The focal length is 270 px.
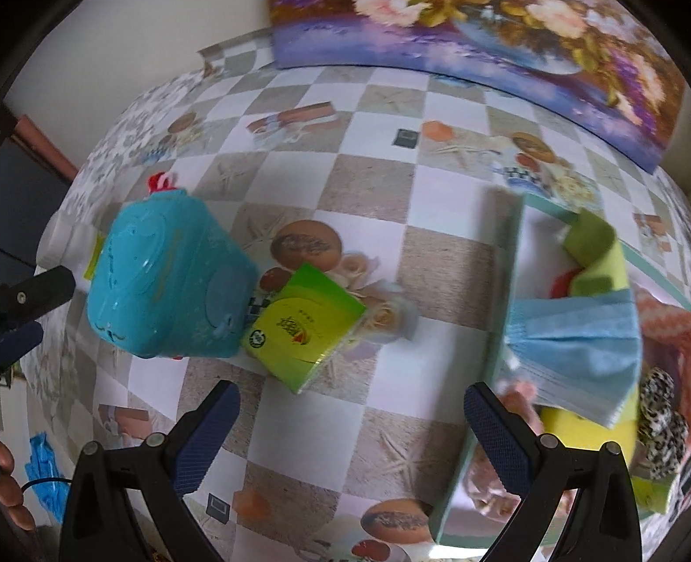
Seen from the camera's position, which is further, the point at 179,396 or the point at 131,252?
the point at 179,396

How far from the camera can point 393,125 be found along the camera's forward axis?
21.8cm

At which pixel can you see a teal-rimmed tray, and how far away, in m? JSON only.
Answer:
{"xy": [502, 345], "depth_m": 0.123}

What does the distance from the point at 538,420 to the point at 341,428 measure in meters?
0.113

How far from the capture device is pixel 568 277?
0.478 ft

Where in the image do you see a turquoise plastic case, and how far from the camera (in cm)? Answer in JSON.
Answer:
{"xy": [169, 275], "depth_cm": 9.6}

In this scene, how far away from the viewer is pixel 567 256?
15.7 cm

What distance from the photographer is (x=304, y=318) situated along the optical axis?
0.146 m

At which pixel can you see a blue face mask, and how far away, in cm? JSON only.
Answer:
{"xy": [577, 345], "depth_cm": 10.0}

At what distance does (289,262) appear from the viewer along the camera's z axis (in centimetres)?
18.5

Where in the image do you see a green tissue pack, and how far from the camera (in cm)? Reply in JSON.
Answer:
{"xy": [303, 330], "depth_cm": 14.4}

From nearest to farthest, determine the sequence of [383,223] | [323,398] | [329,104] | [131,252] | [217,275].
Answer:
[131,252] → [217,275] → [323,398] → [383,223] → [329,104]

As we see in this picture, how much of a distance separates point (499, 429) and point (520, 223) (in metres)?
0.128

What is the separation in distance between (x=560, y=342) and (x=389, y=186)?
15.9 cm

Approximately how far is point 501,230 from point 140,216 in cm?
23.2

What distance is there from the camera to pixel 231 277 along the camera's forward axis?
5.68 inches

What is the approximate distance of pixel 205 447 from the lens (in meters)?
0.069

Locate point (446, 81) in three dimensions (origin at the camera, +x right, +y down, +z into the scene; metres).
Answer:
(0.118, -0.243, 0.241)

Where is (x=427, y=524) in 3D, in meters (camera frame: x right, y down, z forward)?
(0.054, 0.158, 0.115)

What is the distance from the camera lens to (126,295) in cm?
9.4

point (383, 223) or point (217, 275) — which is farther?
point (383, 223)
